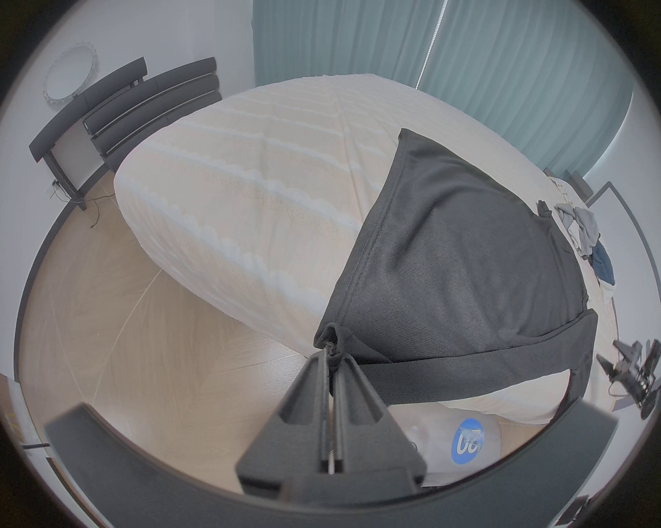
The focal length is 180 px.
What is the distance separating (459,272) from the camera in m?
0.14

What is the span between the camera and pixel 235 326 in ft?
1.61

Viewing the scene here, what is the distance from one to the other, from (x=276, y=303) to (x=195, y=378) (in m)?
0.54

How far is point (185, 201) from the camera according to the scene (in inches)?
5.96

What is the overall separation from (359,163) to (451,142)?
32.0 centimetres

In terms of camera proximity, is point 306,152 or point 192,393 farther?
point 192,393

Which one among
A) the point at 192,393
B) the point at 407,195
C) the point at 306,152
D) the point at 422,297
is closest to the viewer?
the point at 422,297

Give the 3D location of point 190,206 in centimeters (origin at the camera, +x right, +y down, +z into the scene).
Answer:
(-14.2, -6.0, 15.0)

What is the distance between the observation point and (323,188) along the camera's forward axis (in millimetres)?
171

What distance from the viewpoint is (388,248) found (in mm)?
142

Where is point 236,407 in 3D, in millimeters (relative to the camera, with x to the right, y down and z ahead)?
(-266, 410, 390)

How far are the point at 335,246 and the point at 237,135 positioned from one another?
23.4 cm

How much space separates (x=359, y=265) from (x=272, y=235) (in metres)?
0.07

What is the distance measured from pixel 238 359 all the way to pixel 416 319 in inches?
20.54

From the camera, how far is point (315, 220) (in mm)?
153

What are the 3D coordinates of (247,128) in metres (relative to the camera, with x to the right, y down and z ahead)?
(-0.127, -0.211, 0.221)

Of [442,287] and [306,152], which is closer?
[442,287]

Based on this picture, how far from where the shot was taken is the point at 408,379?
4.71 inches

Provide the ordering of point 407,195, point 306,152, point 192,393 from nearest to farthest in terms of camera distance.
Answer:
point 407,195 → point 306,152 → point 192,393

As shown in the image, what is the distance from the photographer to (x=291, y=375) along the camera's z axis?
457mm

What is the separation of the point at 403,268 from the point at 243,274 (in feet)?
0.43

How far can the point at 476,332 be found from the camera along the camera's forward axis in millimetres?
119

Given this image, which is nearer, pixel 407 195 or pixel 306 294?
pixel 306 294
